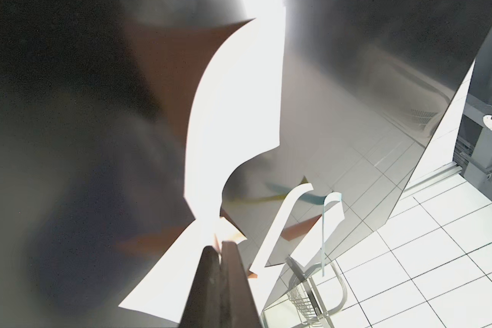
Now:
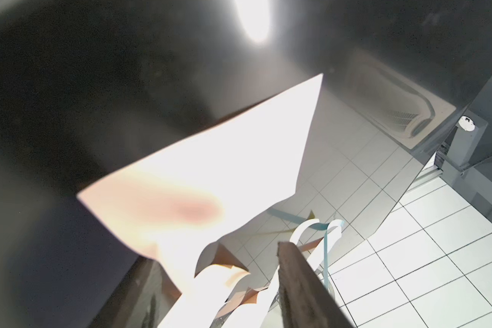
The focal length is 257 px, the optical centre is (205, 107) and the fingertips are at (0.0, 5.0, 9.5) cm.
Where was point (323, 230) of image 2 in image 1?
[320, 205]
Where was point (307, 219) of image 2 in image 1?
[299, 184]
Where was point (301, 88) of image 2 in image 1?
[268, 17]
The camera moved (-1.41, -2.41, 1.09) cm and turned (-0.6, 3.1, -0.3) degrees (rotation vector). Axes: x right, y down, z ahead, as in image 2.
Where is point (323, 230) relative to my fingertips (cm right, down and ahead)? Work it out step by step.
In image 1: (320, 205)
Lens distortion: small
Without the rotation = (320, 205) rotated by (0.6, -3.1, 0.3) degrees = (303, 200)
Disparity in y = 200 - 230 = -30 px
Pixels from centre = 200 - 107 = 93 px
Depth = (focal length * move down - pixels from centre * move ahead) / disparity = (257 * (-2.41) - 93 * 1.09) / (-30) = (-619.37 - 101.37) / (-30) = -720.74 / (-30) = 24.0 cm
Right of the camera ~ 11.0 cm
Down from the camera ~ 10.7 cm
From the fingertips = (right, down, depth) - fingertips = (11.0, 10.7, 24.0) - (0.0, 5.0, 9.5) = (11.0, 5.7, 14.5) cm
Between the fingers? no
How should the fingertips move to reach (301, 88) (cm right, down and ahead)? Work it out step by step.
In image 1: (268, 17)
Lens distortion: small, but non-square pixels can throw off triangulation
Depth ~ 8.8 cm
Right of the camera = (x - centre x) * depth / focal length = (301 - 205) * 8.8 / 257 = 3.3 cm
Down from the camera = (y - centre y) * depth / focal length = (88 - 107) * 8.8 / 257 = -0.7 cm
From the fingertips = (right, down, depth) - fingertips = (3.3, -0.7, 8.8) - (0.0, 5.0, 9.5) = (3.3, -5.7, -0.7) cm
Between the fingers? no
